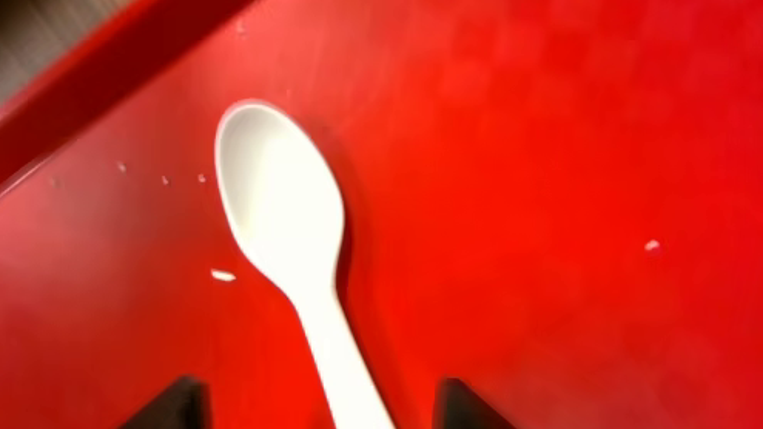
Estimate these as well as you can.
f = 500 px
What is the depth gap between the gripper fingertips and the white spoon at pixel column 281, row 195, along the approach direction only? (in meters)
0.060 m
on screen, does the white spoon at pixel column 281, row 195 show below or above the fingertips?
Above
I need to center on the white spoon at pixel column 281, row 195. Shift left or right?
Left
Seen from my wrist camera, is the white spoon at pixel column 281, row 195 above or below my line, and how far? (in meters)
Up 0.018 m
